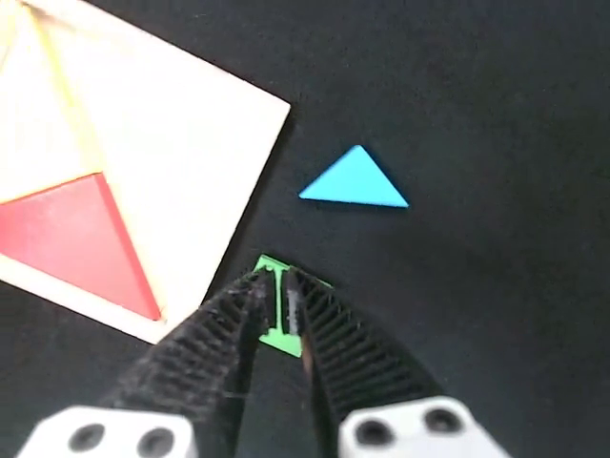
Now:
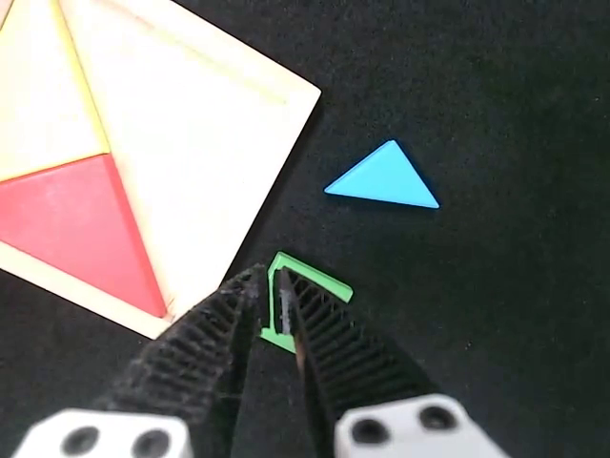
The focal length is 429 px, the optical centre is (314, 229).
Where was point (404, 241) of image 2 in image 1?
[379, 243]
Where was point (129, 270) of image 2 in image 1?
[123, 278]
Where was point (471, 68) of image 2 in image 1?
[433, 78]
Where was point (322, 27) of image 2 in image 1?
[292, 48]
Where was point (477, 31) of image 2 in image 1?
[437, 44]
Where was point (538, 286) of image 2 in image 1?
[511, 281]
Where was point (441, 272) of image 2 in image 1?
[417, 270]
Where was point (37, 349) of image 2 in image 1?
[42, 355]
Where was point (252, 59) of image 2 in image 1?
[228, 80]
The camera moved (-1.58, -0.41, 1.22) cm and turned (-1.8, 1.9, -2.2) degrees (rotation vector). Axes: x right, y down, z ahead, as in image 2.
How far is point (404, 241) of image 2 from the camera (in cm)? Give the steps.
Match in image 1: (379, 243)
Lens distortion: small
Without the rotation = (379, 243) rotated by (1.8, -1.9, 2.2) degrees = (364, 232)
Parallax in x = 364 - 404 = -40 px
Pixels from centre = 364 - 314 = 50 px
Depth = (focal length · move right - pixels from centre · move ahead) / parallax = (429 · (-1.58) - 50 · 1.22) / (-40) = (-677.82 - 61) / (-40) = -738.82 / (-40) = 18.5 cm
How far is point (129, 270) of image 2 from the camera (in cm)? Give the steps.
Match in image 1: (123, 278)
Lens distortion: small
Without the rotation = (123, 278) rotated by (1.8, -1.9, 2.2) degrees = (105, 257)
Parallax in x = 105 - 129 = -24 px
Pixels from centre = 105 - 314 = -209 px
Depth = (focal length · move right - pixels from centre · move ahead) / parallax = (429 · (-1.58) - (-209) · 1.22) / (-24) = (-677.82 - (-254.98)) / (-24) = -422.84 / (-24) = 17.6 cm
